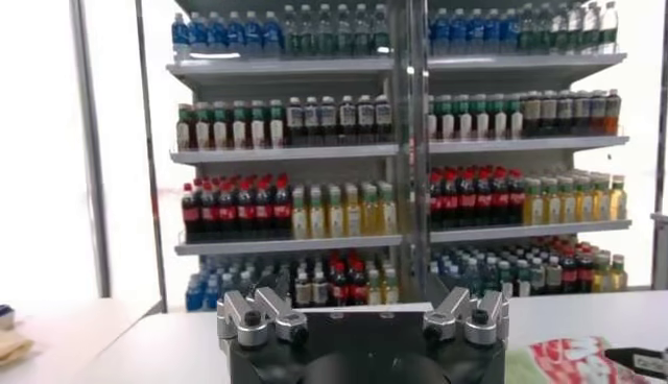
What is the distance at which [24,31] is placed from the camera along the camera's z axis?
174.1 centimetres

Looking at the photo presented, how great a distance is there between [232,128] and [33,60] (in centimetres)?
132.2

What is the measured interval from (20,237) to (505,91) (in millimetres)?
2604

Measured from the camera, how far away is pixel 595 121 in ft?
4.719

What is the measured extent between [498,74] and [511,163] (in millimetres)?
453

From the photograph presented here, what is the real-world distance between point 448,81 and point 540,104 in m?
0.402

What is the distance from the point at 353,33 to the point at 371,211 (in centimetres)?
70.5

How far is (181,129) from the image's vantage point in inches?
50.70

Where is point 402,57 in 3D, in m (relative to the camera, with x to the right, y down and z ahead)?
(0.259, -0.549, 1.364)

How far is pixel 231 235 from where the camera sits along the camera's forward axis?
1.335 meters

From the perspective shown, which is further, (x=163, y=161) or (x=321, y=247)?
(x=163, y=161)

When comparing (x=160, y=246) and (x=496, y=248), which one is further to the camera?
(x=496, y=248)

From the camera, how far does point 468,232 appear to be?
136.0 centimetres

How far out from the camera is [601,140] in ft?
4.599

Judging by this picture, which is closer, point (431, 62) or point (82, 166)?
point (431, 62)

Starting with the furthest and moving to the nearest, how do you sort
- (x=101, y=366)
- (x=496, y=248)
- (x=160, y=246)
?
(x=496, y=248), (x=160, y=246), (x=101, y=366)

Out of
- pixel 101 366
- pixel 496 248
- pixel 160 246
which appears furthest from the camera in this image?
pixel 496 248

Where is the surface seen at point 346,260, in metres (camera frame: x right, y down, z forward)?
(0.036, 0.274, 1.456)

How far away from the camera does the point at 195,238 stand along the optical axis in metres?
1.318

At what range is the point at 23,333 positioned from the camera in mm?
514

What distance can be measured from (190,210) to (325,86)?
31.11 inches

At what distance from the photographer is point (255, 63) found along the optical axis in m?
1.281

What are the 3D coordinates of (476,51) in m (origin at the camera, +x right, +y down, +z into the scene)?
(0.585, -0.604, 1.431)
